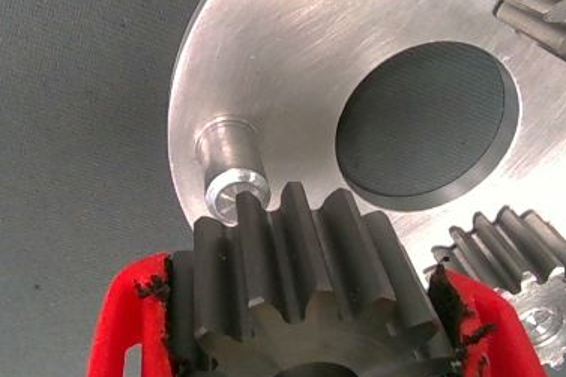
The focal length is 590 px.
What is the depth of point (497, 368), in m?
0.075
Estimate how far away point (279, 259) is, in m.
0.084
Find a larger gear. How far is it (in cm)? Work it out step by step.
Pixel: (304, 304)
Opposite edges: (179, 356), (433, 312)
Size in the image = √((433 - 179)² + (356 - 312)²) = 258 px
Real size ≈ 3.5 cm
Depth = focal length · real size / size in the image = 590 · 3.5 / 258 = 8.0 cm
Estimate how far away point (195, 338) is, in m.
0.076
